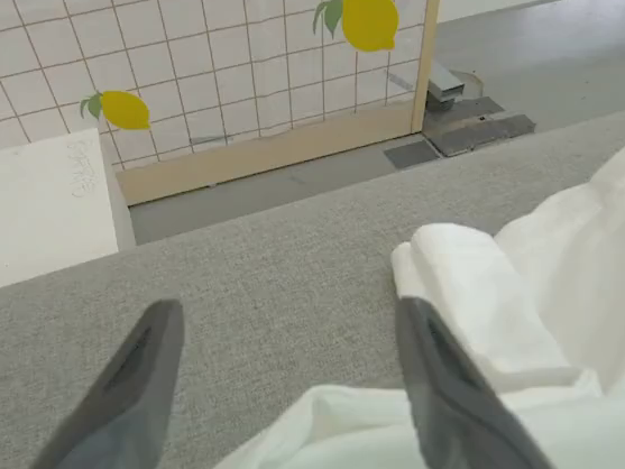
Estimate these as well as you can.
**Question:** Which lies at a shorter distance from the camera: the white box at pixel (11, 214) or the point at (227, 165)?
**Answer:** The white box at pixel (11, 214).

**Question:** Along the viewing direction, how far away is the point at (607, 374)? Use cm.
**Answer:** About 16.9 cm.

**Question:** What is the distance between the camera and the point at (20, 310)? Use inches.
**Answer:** About 8.7 in.

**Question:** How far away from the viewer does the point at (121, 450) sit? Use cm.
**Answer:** About 7.3 cm.

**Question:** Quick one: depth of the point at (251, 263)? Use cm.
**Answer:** About 23.4 cm.

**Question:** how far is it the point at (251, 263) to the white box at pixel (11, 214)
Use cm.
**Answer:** About 47.2 cm.

